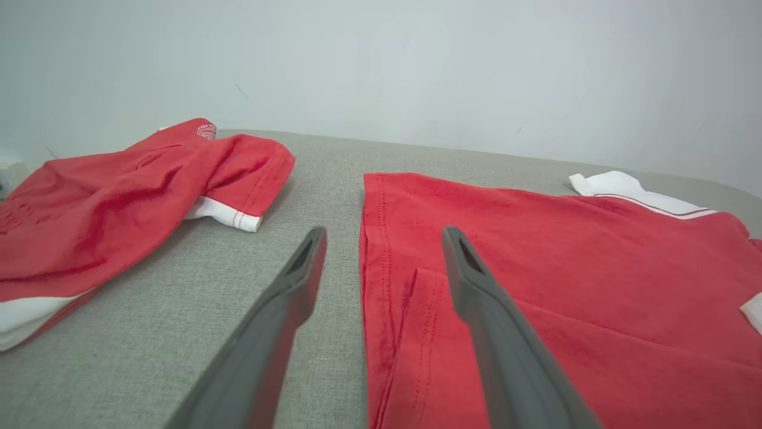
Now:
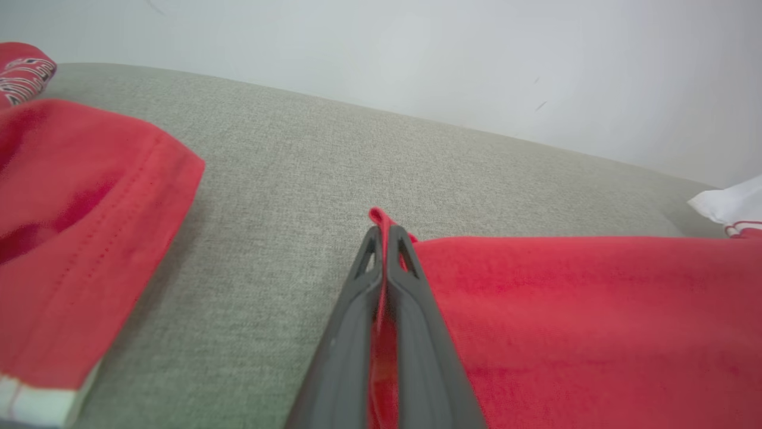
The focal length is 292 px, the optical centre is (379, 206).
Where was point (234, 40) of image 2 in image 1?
[294, 110]
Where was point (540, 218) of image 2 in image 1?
[473, 185]
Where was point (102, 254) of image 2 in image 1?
[268, 177]
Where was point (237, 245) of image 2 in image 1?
[307, 192]
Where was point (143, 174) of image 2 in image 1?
[277, 156]
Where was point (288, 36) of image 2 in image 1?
[327, 104]
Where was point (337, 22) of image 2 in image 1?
[358, 91]
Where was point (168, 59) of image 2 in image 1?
[253, 126]
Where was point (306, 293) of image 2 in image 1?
[336, 206]
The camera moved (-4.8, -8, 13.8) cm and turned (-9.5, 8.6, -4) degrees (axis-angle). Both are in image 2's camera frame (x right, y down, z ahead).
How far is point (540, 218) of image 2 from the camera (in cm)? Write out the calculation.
In image 1: (473, 185)
Lens distortion: small
Without the rotation = (473, 185) rotated by (9.5, -8.6, 4) degrees = (431, 142)
Parallax in x = 431 − 540 = -109 px
Pixels from centre = 431 − 379 = 52 px
Depth = (focal length × move right − pixels from centre × move ahead) ÷ parallax = (292 × (-4.8) − 52 × 13.8) ÷ (-109) = (-1401.6 − 717.6) ÷ (-109) = -2119.2 ÷ (-109) = 19.4 cm
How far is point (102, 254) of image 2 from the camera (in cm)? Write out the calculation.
In image 1: (268, 177)
Lens distortion: too large to triangulate
Depth ≈ 7.2 cm
